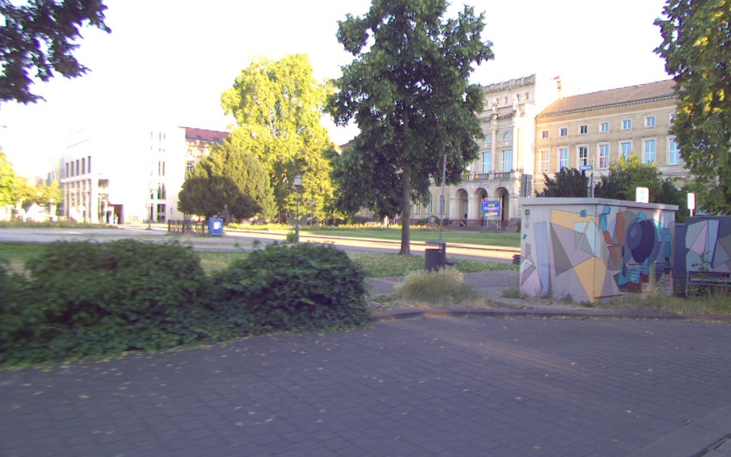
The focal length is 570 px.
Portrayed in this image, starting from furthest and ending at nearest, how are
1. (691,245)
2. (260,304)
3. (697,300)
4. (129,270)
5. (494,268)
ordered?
(494,268)
(691,245)
(697,300)
(260,304)
(129,270)

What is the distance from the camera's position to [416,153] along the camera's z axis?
58.4 feet

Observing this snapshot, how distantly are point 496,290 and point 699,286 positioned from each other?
3414 mm

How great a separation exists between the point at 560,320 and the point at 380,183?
11.6 m

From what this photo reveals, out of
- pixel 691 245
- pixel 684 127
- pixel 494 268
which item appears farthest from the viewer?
pixel 684 127

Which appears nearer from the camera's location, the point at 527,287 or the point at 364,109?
the point at 527,287

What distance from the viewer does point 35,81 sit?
37.9 feet

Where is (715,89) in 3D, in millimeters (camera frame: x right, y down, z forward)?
(19371, -7365, 30475)

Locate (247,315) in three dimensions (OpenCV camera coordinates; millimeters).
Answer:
(-1368, 970, 6728)

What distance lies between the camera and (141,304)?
610 centimetres

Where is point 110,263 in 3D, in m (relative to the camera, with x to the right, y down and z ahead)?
(-2.98, 0.40, 6.85)

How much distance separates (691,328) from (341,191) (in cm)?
1155

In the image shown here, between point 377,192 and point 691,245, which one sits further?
point 377,192

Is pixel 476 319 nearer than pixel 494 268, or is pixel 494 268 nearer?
pixel 476 319

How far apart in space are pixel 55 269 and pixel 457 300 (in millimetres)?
5562

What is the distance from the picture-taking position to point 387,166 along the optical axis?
18946 mm

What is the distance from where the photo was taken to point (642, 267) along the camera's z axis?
32.8 feet

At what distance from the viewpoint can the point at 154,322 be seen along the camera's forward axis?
20.1ft

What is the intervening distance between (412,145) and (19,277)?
12814 mm

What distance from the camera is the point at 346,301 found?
7.54 m

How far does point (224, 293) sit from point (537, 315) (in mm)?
4428

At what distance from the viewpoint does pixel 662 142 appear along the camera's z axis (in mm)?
72551

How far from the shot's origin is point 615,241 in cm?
942
